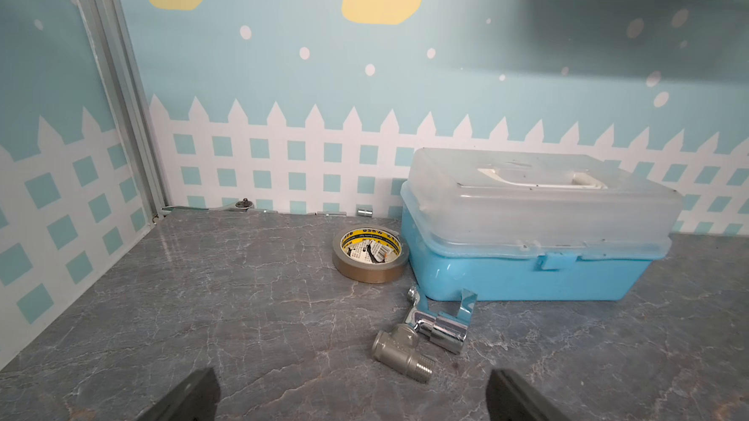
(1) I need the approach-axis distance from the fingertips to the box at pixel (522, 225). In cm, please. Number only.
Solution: 18.3
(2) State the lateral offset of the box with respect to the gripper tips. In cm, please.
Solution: 16.9 to the right
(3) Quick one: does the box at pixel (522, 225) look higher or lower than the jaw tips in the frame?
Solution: higher
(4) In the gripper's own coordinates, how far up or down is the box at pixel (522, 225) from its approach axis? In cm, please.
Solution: 3.5 down
